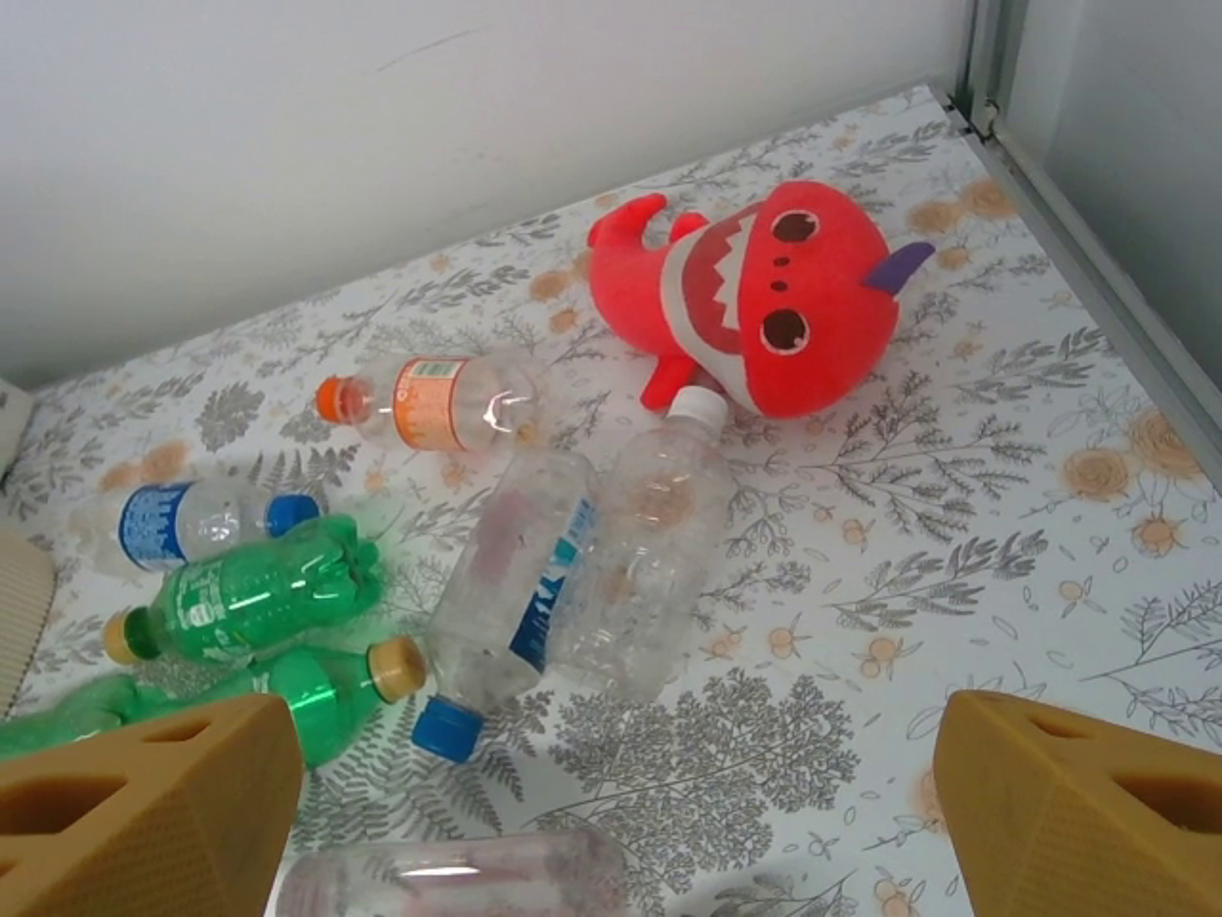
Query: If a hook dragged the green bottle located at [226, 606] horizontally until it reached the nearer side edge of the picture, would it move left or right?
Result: Left.
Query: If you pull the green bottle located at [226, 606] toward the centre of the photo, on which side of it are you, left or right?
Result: Right.
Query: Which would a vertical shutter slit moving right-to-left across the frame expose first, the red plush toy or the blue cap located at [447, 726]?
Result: The red plush toy.
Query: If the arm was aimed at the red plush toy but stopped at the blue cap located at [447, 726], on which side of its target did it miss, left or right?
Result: Left.
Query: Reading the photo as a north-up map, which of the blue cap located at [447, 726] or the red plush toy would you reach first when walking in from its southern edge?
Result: The blue cap.
